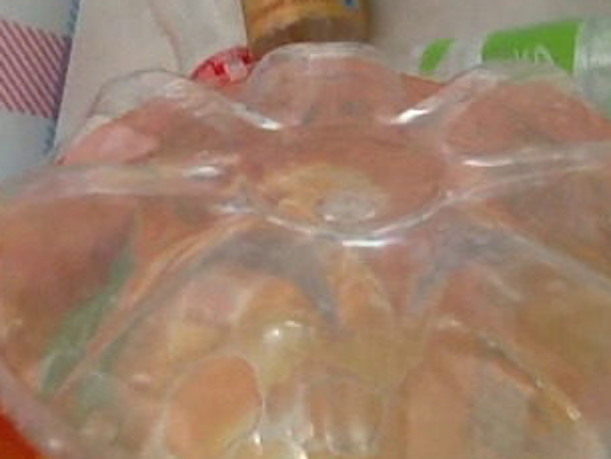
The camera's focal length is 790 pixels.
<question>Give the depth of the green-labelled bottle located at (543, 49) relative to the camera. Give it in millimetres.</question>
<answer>264 millimetres.</answer>
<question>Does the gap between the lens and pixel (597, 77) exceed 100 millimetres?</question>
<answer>Yes</answer>
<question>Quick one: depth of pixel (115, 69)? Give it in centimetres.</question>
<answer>It's about 67.6 centimetres away.</answer>
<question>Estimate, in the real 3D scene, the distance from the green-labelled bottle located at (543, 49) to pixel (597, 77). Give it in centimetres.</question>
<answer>Close to 2.3 centimetres.</answer>
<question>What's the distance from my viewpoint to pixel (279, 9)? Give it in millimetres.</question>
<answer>About 385 millimetres from the camera.</answer>
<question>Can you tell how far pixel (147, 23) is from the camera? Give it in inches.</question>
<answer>Close to 25.1 inches.</answer>
